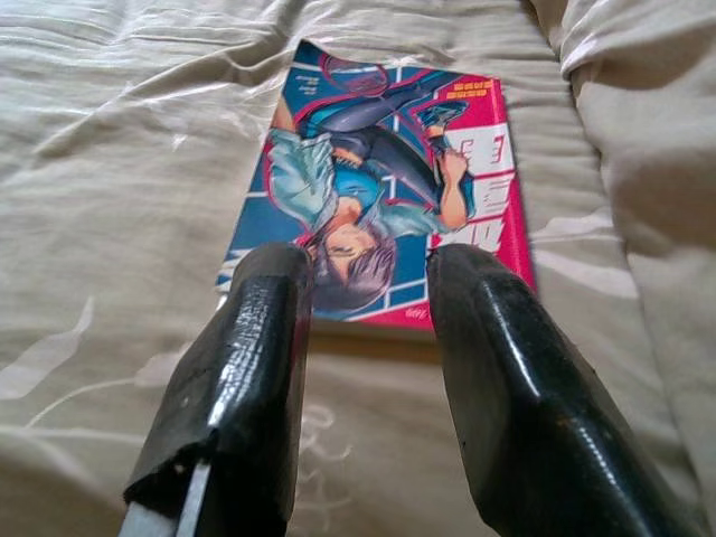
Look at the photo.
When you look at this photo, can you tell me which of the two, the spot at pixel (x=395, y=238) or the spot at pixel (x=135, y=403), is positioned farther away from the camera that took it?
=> the spot at pixel (x=395, y=238)
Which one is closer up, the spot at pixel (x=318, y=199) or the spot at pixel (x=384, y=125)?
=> the spot at pixel (x=318, y=199)
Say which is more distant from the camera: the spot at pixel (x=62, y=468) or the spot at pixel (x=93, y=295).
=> the spot at pixel (x=93, y=295)
